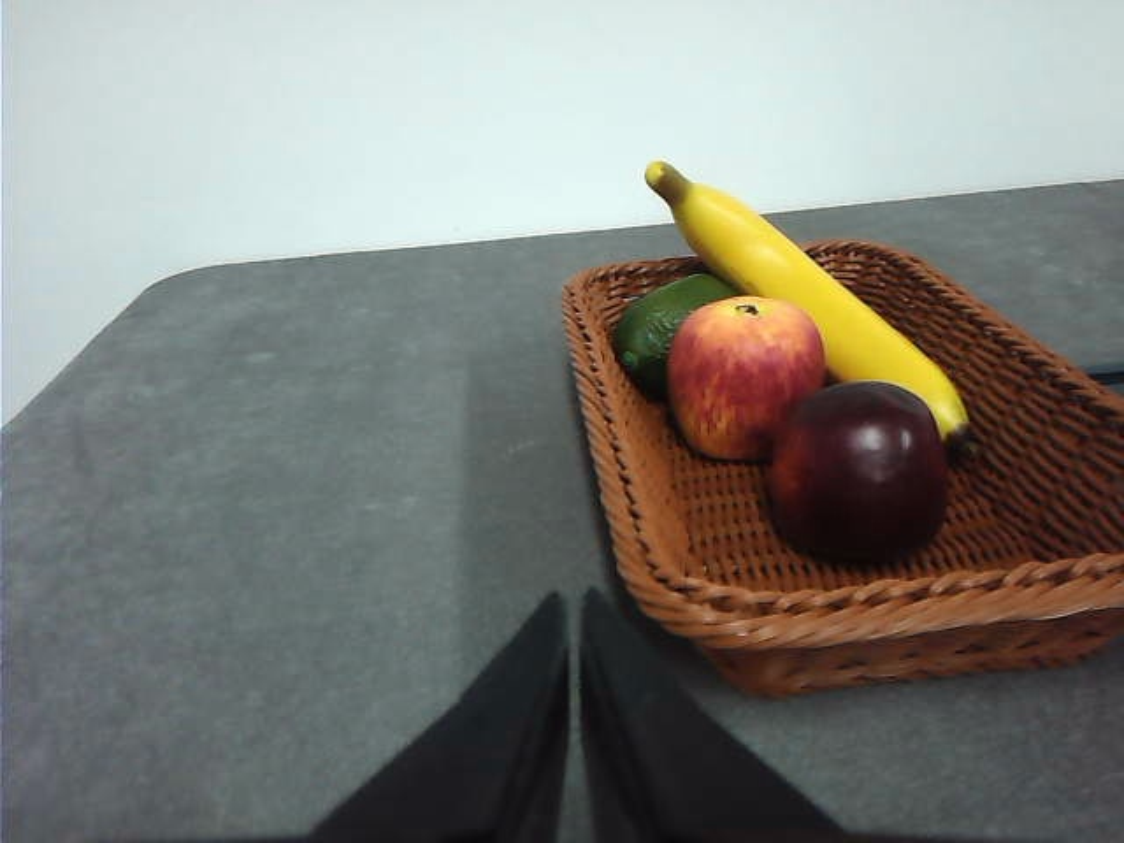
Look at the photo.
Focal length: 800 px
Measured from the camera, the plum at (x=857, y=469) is 27 centimetres away.
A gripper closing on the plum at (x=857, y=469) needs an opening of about 6 centimetres.
